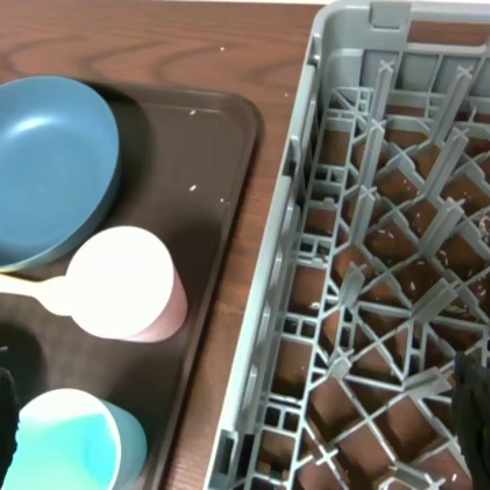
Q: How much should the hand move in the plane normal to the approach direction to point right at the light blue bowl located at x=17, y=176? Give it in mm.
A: left: 215 / down: 53
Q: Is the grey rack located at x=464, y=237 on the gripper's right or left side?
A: right
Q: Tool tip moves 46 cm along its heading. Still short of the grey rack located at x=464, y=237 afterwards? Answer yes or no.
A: no
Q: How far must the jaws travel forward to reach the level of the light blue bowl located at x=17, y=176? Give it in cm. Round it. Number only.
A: 36
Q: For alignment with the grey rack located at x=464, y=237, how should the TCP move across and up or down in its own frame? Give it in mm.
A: right: 186 / down: 68
